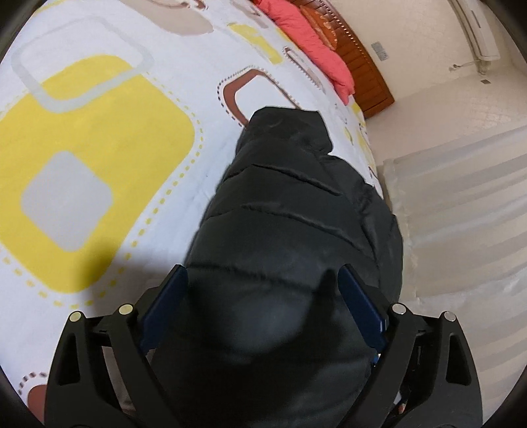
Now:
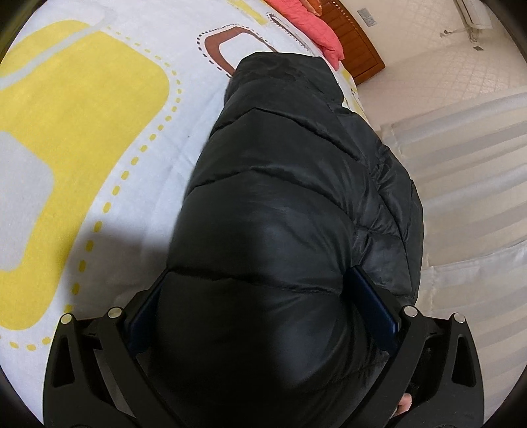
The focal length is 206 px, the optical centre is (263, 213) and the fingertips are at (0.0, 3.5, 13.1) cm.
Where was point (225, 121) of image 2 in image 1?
[234, 171]
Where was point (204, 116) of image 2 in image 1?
[218, 159]
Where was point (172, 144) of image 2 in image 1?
[195, 180]
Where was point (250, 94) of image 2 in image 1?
[253, 150]
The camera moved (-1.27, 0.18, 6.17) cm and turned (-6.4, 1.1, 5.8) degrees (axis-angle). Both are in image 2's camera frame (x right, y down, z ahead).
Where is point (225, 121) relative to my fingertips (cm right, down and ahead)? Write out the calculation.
In image 1: (234, 171)
Lens distortion: too large to triangulate
Estimated depth ≈ 12.9 cm
Right of the camera ≈ -2.6 cm
Down from the camera ≈ -6.3 cm
From the fingertips = (right, down, depth) - fingertips = (-2.6, -6.3, 12.9) - (0.0, 3.5, 13.1) = (-2.6, -9.8, -0.2) cm
Would the fingertips close on that exact spot? no
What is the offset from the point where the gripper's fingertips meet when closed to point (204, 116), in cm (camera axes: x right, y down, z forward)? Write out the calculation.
In image 1: (218, 159)
Lens distortion: too large to triangulate
Estimated depth ≈ 14.9 cm
Right of the camera ≈ -4.8 cm
Down from the camera ≈ -8.0 cm
From the fingertips = (right, down, depth) - fingertips = (-4.8, -8.0, 14.9) - (0.0, 3.5, 13.1) = (-4.8, -11.5, 1.8) cm
Would the fingertips close on that exact spot? no
